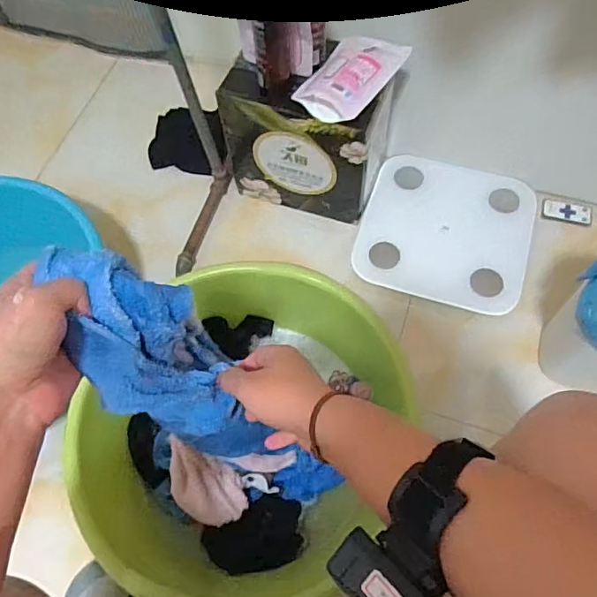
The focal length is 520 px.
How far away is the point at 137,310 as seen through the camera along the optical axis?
347 mm

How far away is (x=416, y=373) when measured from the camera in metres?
0.882

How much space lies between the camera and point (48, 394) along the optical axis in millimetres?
301

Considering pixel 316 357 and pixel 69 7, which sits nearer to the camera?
pixel 316 357

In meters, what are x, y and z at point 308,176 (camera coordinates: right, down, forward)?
(0.018, -0.212, 0.898)

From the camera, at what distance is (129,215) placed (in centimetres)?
100.5

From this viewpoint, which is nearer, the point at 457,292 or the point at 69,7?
the point at 457,292

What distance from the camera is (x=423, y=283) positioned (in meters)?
0.900

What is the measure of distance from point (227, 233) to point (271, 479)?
467mm

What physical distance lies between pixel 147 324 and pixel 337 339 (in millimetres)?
508

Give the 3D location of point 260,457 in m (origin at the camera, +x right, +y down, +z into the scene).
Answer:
(-0.050, 0.207, 0.674)

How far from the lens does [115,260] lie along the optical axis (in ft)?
1.145

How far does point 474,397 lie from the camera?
2.784ft

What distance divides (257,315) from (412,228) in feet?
1.079

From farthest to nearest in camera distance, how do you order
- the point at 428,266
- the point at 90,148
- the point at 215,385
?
the point at 90,148 > the point at 428,266 > the point at 215,385

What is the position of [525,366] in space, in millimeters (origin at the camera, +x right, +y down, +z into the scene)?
(368, 110, 844)

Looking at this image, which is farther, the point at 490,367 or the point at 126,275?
the point at 490,367

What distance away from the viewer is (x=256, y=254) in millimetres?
969

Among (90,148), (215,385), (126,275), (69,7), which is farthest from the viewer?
(69,7)

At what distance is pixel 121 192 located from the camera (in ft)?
3.355

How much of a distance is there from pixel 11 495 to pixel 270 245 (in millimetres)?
730

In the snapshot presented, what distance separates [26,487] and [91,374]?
3.18 inches

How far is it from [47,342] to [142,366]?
0.082m
